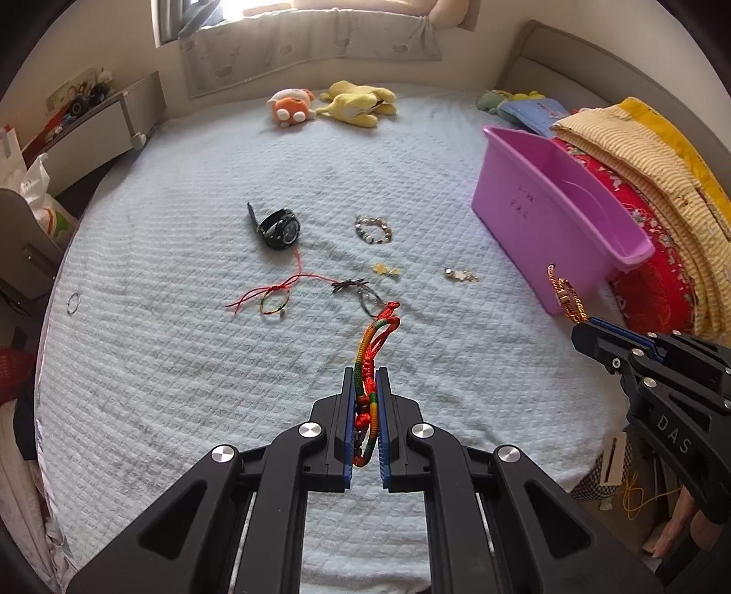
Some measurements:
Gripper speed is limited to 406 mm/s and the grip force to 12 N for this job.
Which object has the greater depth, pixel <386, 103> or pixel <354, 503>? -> pixel <386, 103>
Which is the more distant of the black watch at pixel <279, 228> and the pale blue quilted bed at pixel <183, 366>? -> black watch
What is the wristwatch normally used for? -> It is worn on the wrist to tell the time.
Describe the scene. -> A gripper holds a colourful braided cord above a bed, with another gripper at the right holding a braided item near a plastic bin. Several pieces of jewellery and a watch are spread over the bedding. Soft toys lie at the far end, and folded bedding is piled on the right.
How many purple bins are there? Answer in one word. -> One
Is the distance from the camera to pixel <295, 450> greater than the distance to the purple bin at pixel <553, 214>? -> no
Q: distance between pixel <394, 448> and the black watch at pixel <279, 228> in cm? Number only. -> 39.9
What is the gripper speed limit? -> The gripper speed limit is 406 mm/s.
